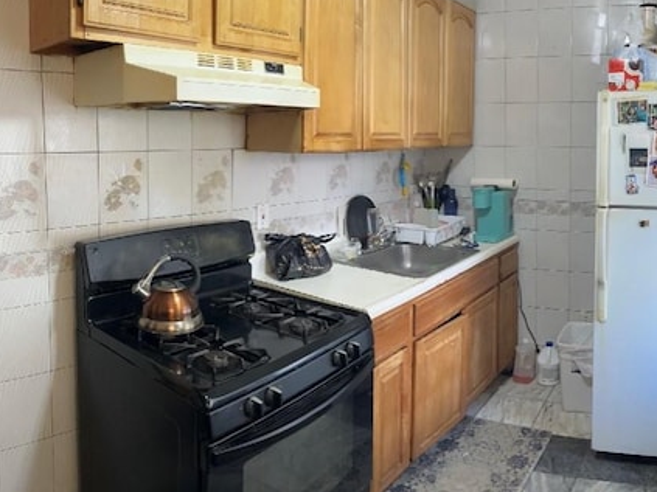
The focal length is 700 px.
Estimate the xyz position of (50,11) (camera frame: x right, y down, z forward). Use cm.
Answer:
(-70, -59, 183)

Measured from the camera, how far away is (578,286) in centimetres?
365

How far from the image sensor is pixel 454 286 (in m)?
2.89

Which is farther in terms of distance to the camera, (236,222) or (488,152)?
(488,152)

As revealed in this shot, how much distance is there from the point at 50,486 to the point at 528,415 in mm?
2054

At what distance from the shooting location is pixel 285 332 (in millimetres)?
2053

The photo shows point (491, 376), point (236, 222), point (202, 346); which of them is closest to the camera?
point (202, 346)

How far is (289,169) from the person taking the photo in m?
2.84

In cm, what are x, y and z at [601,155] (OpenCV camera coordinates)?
(105, -35, 263)

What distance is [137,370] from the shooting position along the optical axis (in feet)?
6.04

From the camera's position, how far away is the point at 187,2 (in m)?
1.94

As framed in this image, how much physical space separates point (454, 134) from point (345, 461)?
194 centimetres

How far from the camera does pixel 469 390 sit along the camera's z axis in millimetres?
3136

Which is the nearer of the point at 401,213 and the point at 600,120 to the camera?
the point at 600,120

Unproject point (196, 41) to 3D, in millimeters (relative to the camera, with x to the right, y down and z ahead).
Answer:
(-363, -569, 1983)

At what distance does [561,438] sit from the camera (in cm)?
301

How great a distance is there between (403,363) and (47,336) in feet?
3.80

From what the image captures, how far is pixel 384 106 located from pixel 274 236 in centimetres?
71

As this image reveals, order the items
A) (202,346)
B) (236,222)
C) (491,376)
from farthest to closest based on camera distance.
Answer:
(491,376) → (236,222) → (202,346)

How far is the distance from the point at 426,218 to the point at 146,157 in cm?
170

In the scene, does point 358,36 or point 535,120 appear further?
point 535,120

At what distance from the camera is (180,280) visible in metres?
2.29

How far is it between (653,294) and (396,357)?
3.45 ft
